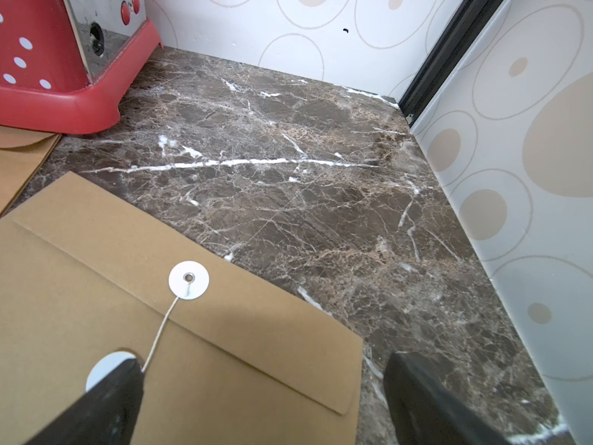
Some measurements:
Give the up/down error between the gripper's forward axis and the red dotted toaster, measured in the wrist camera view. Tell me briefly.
About 101 millimeters up.
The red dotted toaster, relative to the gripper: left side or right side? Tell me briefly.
Left, that's it.
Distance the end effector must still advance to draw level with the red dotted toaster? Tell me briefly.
127 millimeters forward.
